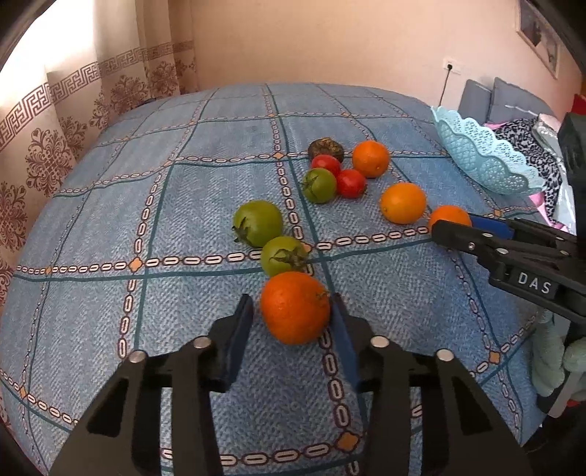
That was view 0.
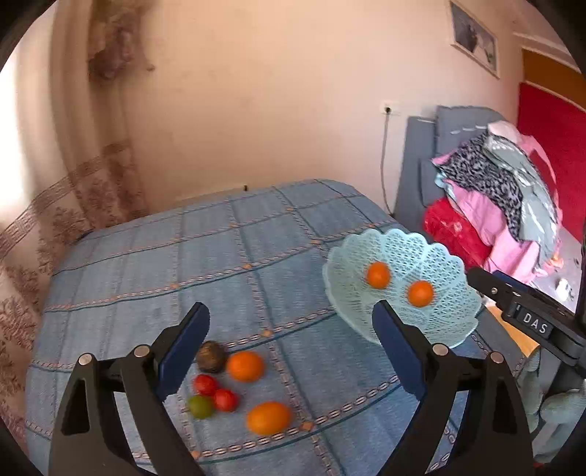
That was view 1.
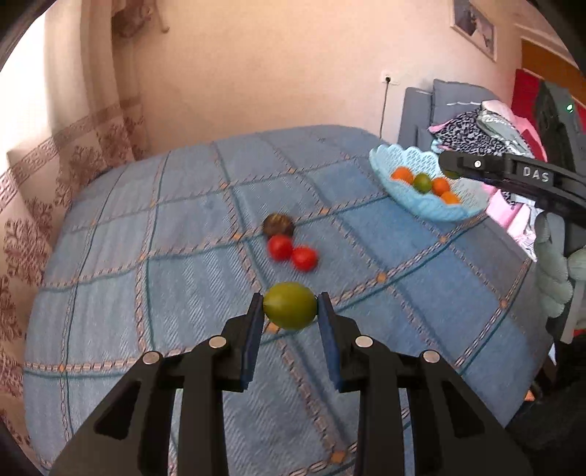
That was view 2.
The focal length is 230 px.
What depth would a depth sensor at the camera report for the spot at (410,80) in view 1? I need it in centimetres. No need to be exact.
Approx. 106cm.
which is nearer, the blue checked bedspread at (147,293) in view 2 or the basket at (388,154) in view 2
The blue checked bedspread.
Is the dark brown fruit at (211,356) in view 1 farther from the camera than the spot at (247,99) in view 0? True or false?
False.
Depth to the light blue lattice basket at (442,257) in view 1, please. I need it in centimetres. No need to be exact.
Approx. 29cm.
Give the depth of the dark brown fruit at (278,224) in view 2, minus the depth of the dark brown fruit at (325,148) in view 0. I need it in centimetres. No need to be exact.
5cm.
